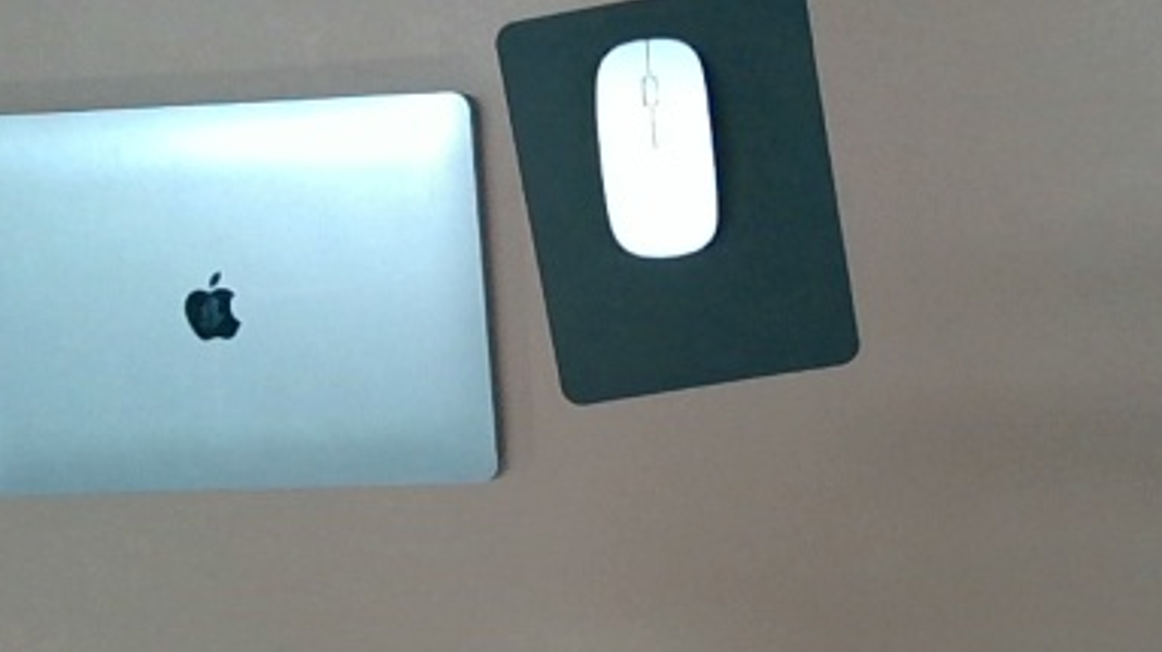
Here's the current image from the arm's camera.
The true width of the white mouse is 6 centimeters.
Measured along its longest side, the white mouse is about 11 centimeters.
